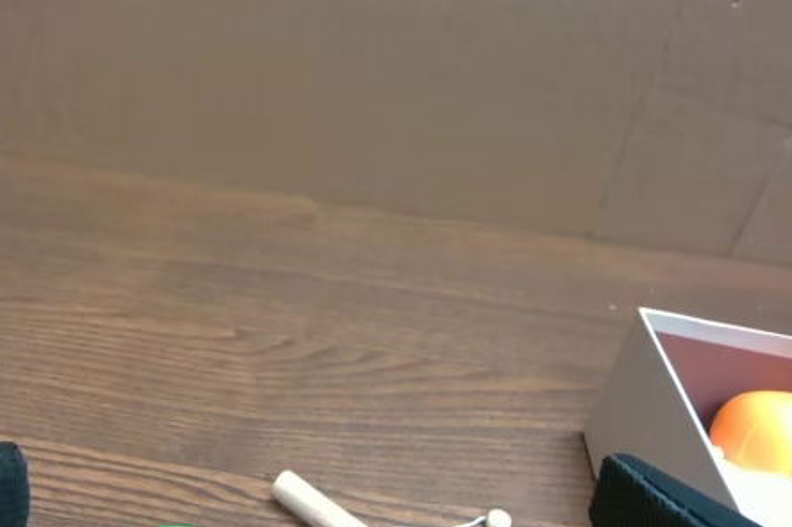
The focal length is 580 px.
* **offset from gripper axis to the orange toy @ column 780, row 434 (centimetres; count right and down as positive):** (22.4, 12.1)
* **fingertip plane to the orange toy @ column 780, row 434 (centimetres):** 14.3
